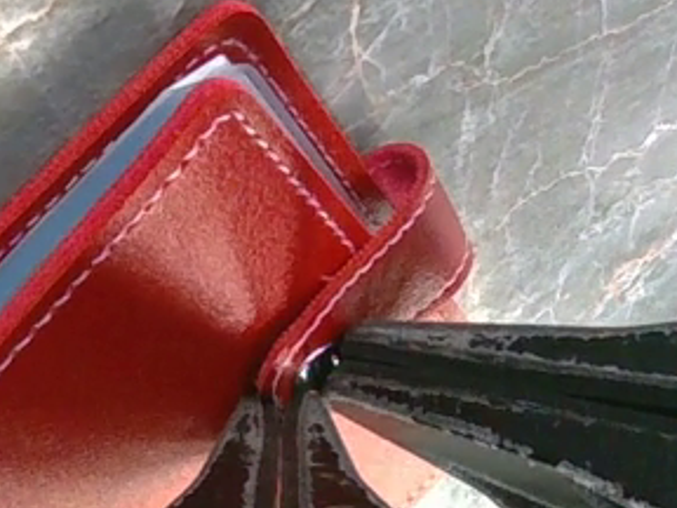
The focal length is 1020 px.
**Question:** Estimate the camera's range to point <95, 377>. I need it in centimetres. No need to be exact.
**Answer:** 12 cm

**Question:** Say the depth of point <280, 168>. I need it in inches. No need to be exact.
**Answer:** 5 in

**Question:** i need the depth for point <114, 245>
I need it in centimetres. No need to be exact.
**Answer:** 11 cm

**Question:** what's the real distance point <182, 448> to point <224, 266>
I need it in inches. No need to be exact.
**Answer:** 1 in

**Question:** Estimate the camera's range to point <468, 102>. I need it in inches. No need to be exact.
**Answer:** 6 in

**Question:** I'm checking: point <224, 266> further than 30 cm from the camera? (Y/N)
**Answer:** N

